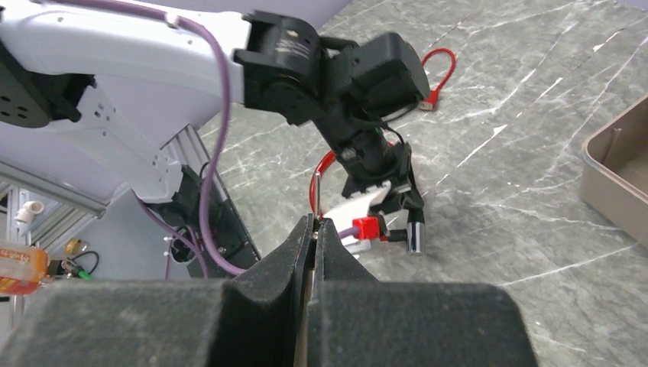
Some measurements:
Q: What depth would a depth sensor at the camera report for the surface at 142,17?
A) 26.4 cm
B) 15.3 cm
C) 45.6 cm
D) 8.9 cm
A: A)
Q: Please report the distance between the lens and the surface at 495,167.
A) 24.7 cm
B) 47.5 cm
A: B)
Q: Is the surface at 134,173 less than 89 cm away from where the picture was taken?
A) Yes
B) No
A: A)
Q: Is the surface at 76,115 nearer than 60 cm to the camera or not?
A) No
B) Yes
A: B)
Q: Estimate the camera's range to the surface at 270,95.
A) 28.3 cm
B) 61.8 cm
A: A)
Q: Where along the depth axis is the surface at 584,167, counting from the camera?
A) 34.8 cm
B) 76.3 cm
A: A)
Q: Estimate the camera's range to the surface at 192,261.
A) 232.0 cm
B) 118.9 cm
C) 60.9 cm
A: C)
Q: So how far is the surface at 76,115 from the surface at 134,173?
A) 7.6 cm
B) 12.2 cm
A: B)
